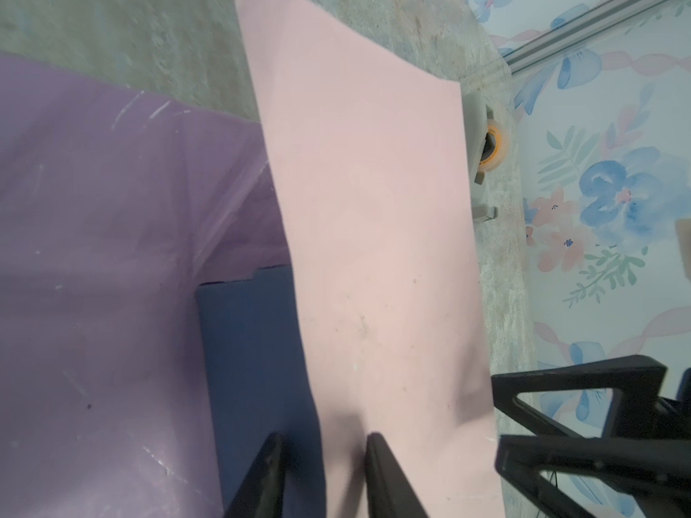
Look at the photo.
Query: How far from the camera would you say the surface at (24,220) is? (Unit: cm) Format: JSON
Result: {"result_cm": 9.4}
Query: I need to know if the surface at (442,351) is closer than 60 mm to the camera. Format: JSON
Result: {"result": false}
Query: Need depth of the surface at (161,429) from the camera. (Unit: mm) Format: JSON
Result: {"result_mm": 116}
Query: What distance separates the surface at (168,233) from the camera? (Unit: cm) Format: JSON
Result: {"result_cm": 12.6}
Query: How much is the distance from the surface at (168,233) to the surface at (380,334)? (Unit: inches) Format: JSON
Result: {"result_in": 3.7}
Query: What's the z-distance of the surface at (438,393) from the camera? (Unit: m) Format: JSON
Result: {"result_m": 0.134}
